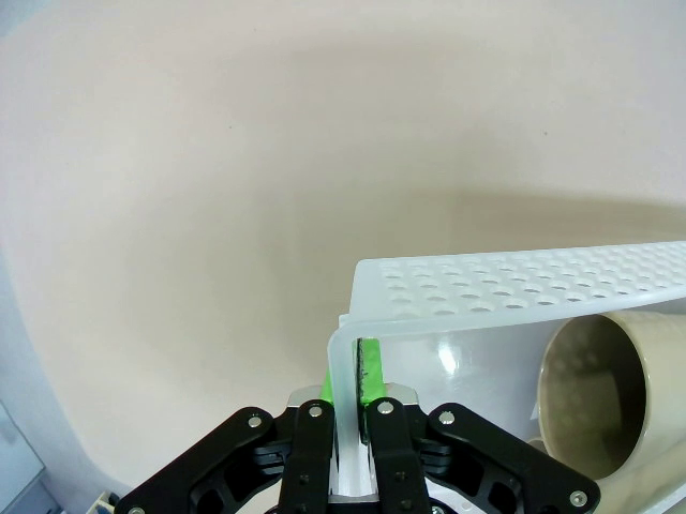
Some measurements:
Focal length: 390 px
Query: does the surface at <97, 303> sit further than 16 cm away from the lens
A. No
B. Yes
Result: B. Yes
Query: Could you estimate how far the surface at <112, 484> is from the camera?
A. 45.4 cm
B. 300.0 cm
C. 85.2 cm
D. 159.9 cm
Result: A. 45.4 cm
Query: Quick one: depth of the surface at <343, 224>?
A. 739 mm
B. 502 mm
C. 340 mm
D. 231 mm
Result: D. 231 mm
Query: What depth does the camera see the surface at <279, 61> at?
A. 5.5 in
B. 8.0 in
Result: B. 8.0 in
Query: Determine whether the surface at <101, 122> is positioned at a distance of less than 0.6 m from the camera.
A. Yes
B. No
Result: A. Yes
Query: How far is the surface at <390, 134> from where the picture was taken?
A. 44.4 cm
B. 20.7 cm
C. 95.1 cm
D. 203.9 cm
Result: B. 20.7 cm
